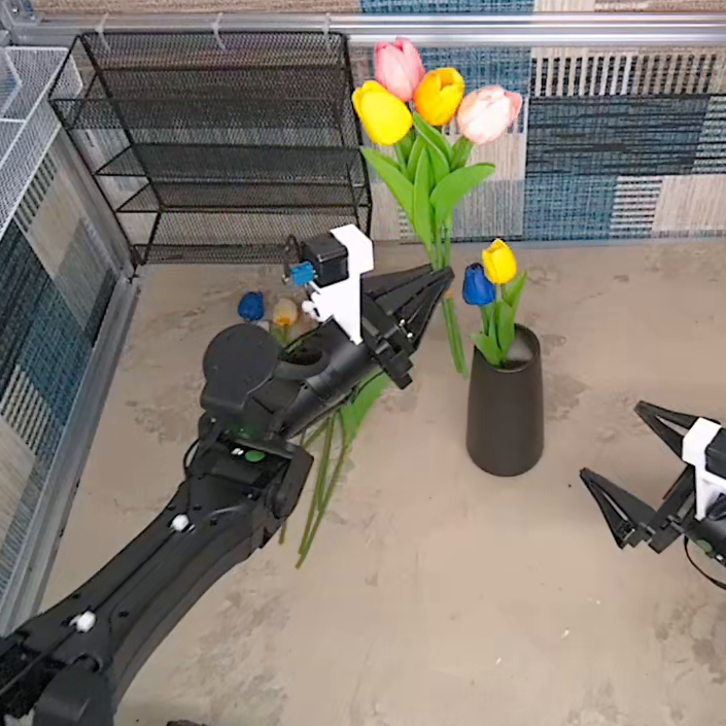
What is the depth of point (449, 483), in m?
0.97
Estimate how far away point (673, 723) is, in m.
0.80
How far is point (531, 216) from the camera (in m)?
1.25
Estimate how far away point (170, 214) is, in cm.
119.1
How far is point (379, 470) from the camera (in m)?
0.99
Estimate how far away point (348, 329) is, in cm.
63.5
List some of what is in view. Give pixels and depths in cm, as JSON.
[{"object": "black tapered vase", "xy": [505, 409], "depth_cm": 91.3}]
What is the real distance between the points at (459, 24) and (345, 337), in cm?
90.9
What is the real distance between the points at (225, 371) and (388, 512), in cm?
43.6
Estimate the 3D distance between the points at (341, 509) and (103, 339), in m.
0.50
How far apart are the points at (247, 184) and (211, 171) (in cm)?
5.4
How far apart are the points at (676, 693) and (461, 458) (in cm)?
35.8
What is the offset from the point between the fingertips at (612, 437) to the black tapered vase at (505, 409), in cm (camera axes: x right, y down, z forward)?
-9.8, -1.0, 15.4
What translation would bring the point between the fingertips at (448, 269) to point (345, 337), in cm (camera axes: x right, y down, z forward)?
-8.4, 5.9, -4.5
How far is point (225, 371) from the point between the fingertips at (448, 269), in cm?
21.7
